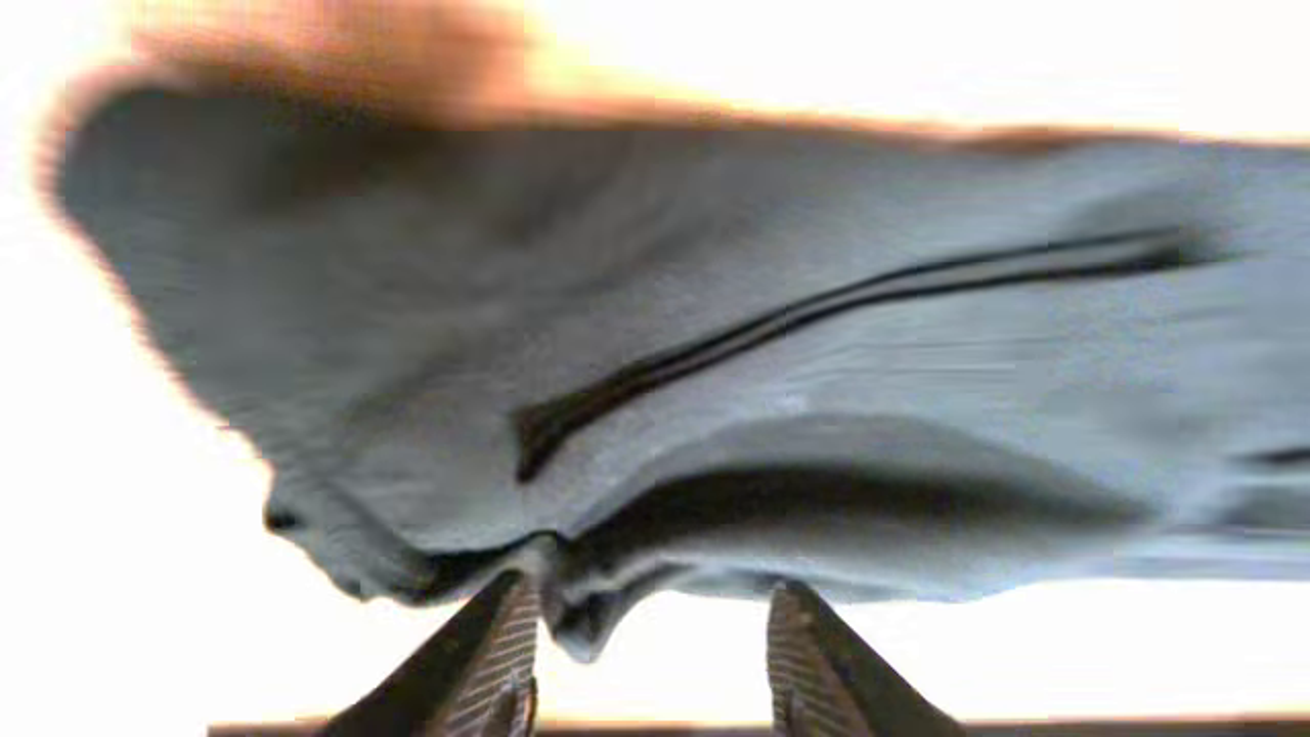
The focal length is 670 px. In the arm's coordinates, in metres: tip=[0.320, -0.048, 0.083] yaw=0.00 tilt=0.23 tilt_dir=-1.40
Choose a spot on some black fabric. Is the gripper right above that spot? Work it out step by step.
Black fabric: at (997, 430)
Spot straight below the gripper: (641, 281)
Error right in the picture ≈ 0.110 m
Error up in the picture ≈ -0.058 m
Picture right, in the arm's axes = (cos(yaw), sin(yaw)) = (cos(0.00), sin(0.00)) = (1.000, 0.000)
Picture up, in the arm's axes = (-sin(yaw), cos(yaw)) = (0.000, 1.000)
Move = error right × picture right + error up × picture up = 0.110 × (1.000, 0.000) + (-0.058) × (0.000, 1.000) = (0.110, -0.058) m
Target = tip + move = (0.320, -0.048) + (0.110, -0.058) = (0.430, -0.106) m
Distance to move = √(0.110² + (-0.058)²) = 0.124 m
Lined up (within 0.02 m)? 0.124 ≥ 0.02, so no
